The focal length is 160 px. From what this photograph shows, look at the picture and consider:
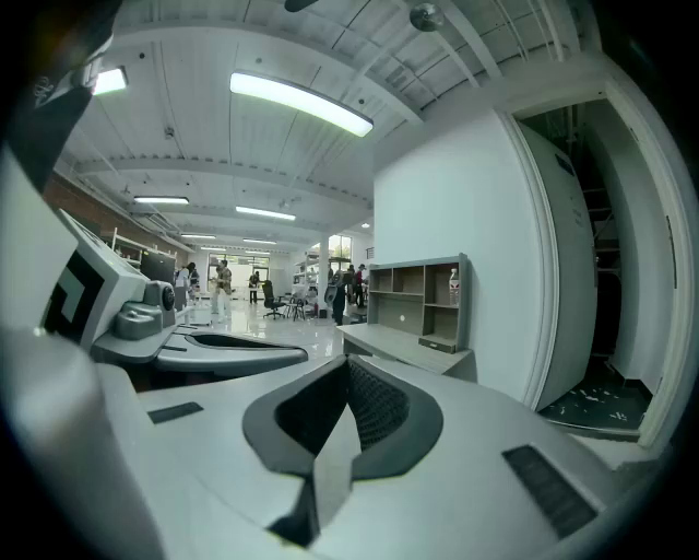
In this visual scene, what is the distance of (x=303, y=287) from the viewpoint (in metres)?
4.936

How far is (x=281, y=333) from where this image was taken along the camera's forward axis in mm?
3264

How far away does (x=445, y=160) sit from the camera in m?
1.025

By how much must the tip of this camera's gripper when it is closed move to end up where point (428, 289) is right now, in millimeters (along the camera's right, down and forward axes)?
(556, 41, 974)

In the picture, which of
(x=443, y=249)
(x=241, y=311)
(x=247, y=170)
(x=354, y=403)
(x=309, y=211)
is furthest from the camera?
(x=241, y=311)

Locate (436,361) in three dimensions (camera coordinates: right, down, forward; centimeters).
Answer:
(44.7, 44.2, 73.8)

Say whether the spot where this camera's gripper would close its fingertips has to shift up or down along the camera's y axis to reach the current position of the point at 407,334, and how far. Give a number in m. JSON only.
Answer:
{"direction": "down", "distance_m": 0.417}

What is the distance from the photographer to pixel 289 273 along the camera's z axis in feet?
16.999

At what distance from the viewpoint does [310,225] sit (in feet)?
14.893

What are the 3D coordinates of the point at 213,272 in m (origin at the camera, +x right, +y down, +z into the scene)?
(-4.398, -0.092, 4.446)

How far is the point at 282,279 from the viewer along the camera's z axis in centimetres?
508.6

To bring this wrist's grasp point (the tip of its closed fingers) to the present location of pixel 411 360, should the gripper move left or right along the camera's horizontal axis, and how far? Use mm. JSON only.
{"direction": "right", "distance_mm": 327}

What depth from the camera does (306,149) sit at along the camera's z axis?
187.4 cm

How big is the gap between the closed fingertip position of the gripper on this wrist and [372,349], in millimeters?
1051

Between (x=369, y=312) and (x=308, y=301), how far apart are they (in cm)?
374.2

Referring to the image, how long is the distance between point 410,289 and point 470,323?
0.531 metres

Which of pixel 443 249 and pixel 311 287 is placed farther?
pixel 311 287

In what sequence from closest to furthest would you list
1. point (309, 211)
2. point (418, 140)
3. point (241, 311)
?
point (418, 140)
point (309, 211)
point (241, 311)

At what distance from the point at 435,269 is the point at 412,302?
32.8cm

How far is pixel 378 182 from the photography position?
172.7 cm

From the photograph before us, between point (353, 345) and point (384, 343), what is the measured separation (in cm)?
47.5

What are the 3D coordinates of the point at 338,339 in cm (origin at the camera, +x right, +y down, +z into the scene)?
(-22.7, 124.6, 309.0)

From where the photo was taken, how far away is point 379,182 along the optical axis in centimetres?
170.7

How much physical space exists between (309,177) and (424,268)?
2.485 meters

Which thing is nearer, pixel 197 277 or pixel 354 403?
pixel 354 403

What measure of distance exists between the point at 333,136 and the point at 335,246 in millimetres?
3216
